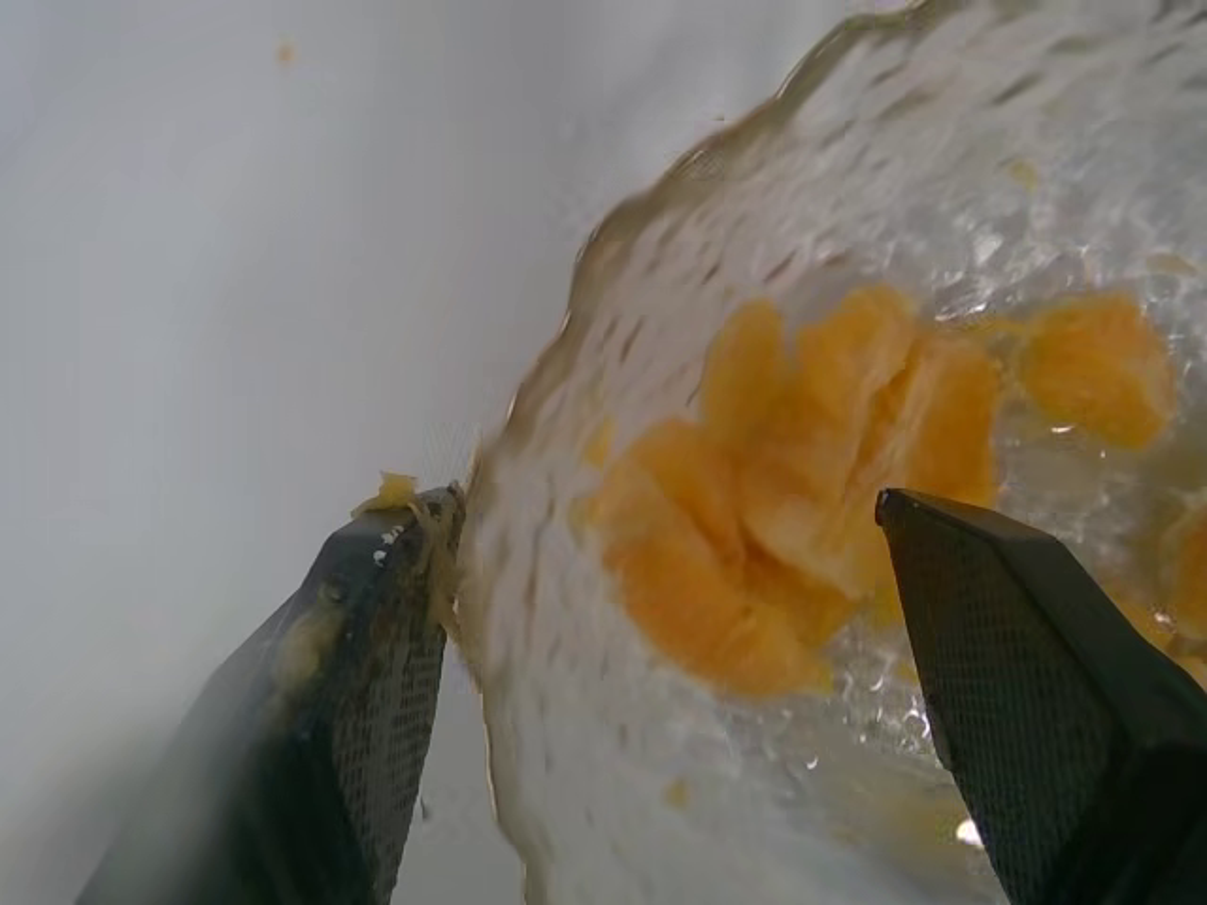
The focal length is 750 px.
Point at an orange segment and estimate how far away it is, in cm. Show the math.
Location: (1096, 368)
Edges: (1057, 309), (1147, 444)
Size in the image = √((1147 − 1057)² + (444 − 309)²) = 162 px
Real size ≈ 3.2 cm
Distance from the camera = focal length × real size ÷ size in the image = 750 × 3.2 ÷ 162 = 14.8 cm
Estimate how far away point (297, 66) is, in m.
0.195
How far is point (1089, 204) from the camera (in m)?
0.140
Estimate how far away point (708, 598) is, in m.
0.140
